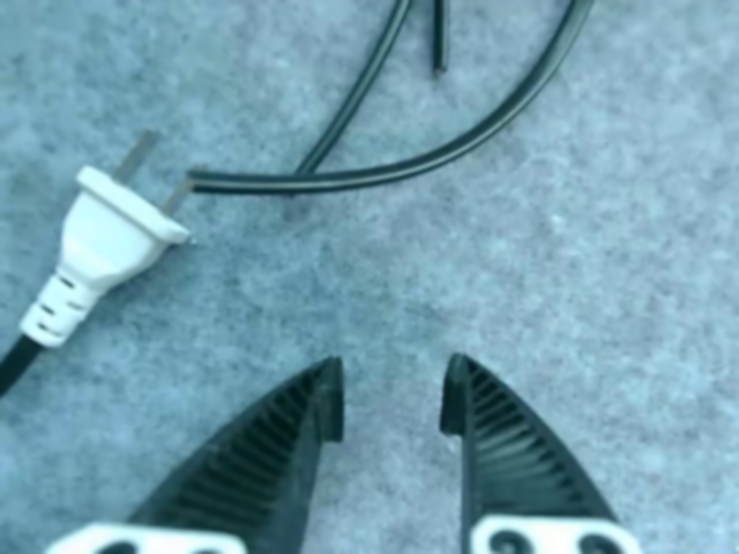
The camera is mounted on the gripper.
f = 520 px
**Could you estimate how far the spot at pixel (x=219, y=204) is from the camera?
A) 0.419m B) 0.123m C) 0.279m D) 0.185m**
B)

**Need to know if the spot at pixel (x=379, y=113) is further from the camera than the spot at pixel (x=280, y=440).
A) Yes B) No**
A)

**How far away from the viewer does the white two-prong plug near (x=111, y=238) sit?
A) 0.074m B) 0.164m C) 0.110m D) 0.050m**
C)

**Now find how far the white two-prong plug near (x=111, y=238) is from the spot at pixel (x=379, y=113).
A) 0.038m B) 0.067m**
B)

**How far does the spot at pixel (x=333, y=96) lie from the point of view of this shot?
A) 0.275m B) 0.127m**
B)

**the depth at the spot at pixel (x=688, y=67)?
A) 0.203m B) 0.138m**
B)

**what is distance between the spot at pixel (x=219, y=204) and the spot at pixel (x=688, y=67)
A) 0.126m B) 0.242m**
A)

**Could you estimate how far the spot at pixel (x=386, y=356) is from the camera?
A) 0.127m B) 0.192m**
A)

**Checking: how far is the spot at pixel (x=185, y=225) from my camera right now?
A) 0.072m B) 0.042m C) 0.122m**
C)

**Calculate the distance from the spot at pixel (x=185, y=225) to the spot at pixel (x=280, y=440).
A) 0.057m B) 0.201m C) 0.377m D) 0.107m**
A)

